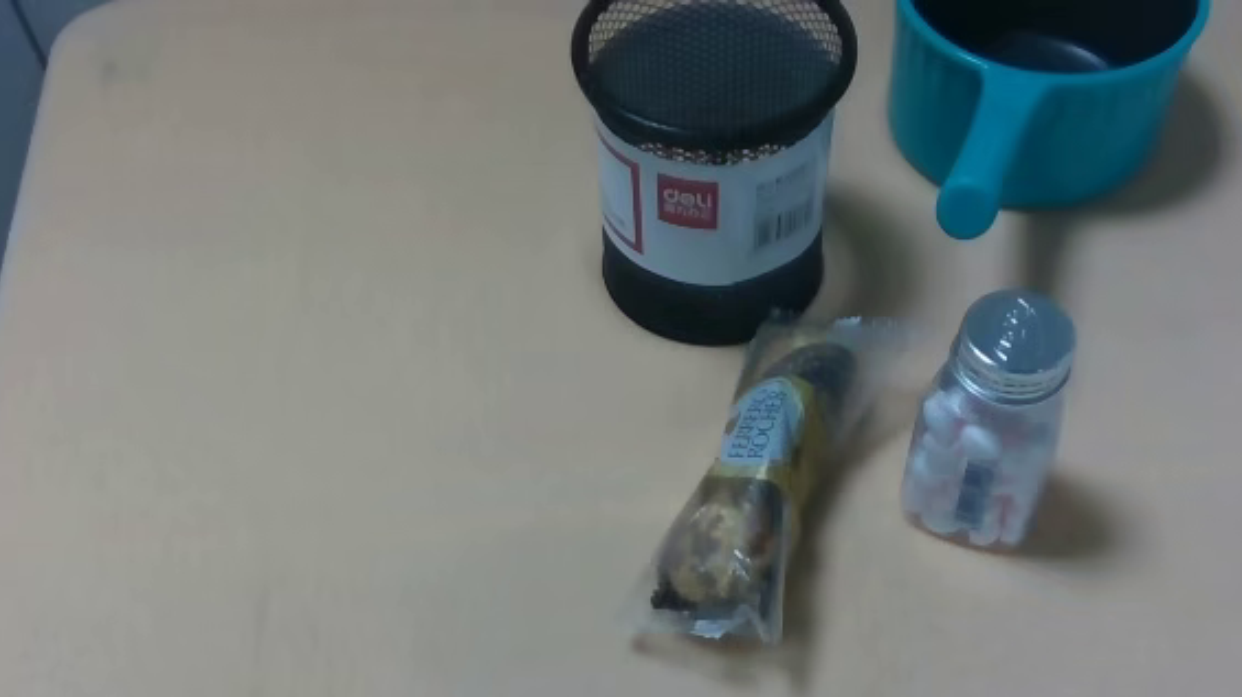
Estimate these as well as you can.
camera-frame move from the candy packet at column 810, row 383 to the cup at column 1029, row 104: 7.2 cm to the right, 9.1 cm up and 1.4 cm forward
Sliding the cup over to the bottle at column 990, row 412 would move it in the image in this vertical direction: down.
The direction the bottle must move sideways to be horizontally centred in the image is left.
